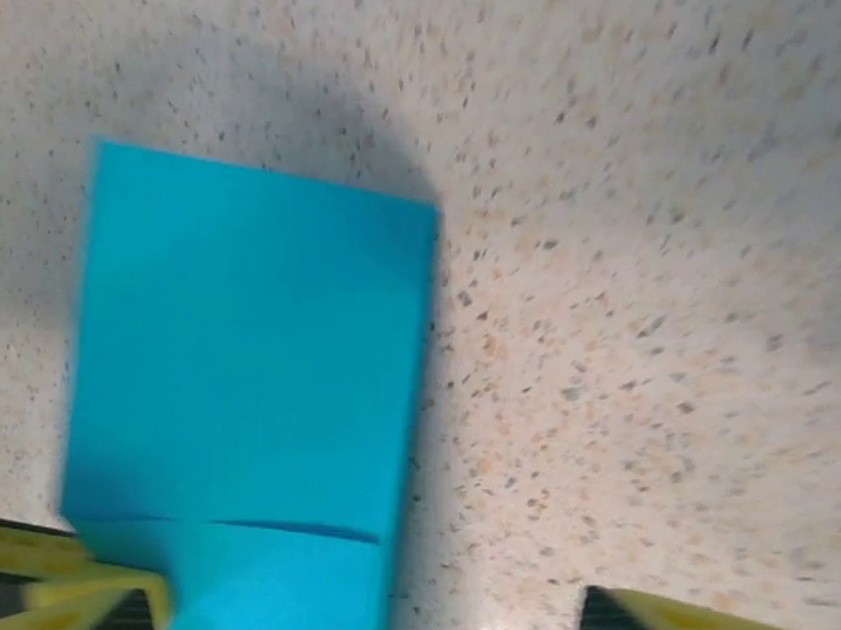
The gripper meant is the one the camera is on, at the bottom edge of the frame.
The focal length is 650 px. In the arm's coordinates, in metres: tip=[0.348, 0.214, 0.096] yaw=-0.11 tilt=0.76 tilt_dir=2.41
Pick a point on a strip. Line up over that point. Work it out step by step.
Strip: pixel (247, 357)
Going straight down, the gripper lands at: (587, 498)
Offset right in the image ~ -0.083 m
Offset up in the image ~ 0.037 m
Image right, in the arm's axes = (cos(yaw), sin(yaw)) = (cos(-0.11), sin(-0.11)) = (0.994, -0.110)
Image up, in the arm's axes = (-sin(yaw), cos(yaw)) = (0.110, 0.994)
Move = offset right * image right + offset up * image up = -0.083 * (0.994, -0.110) + 0.037 * (0.110, 0.994) = (-0.078, 0.046) m
Goal = tip + move = (0.348, 0.214) + (-0.078, 0.046) = (0.270, 0.260) m
Length of the move = sqrt((-0.078)**2 + 0.046**2) = 0.091 m
Already lined up (within 0.02 m)? 0.091 >= 0.02, so no
